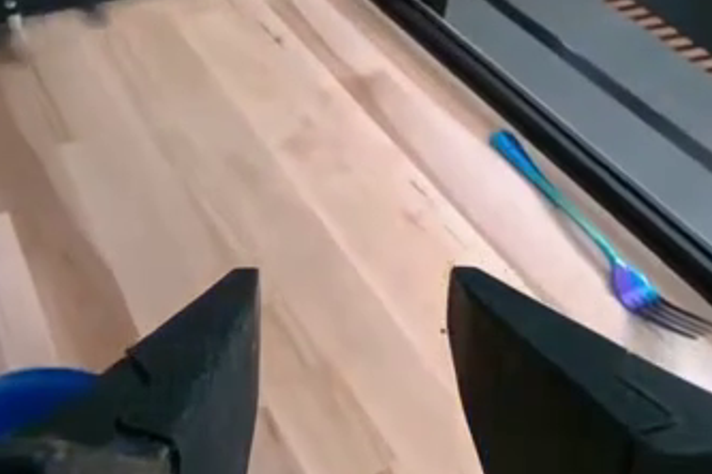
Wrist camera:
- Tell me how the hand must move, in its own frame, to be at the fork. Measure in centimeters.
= right by 19.9 / down by 16.0 / forward by 27.6
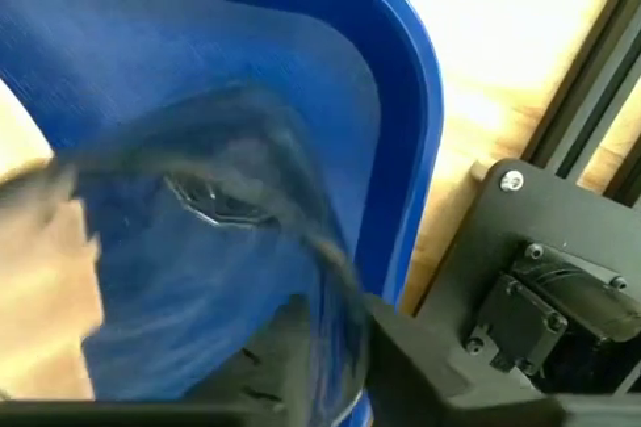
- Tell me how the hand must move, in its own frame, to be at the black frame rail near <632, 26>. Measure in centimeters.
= right by 12.9 / up by 7.6 / forward by 9.9
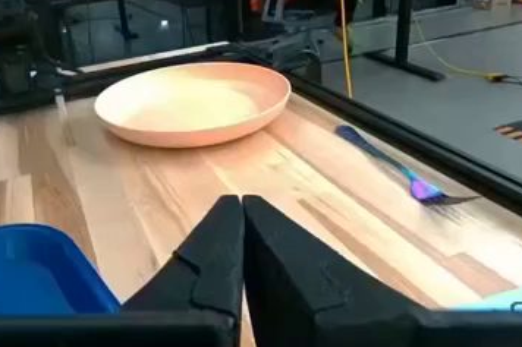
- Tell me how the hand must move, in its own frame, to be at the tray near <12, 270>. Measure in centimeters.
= left by 15.7 / down by 17.5 / forward by 21.4
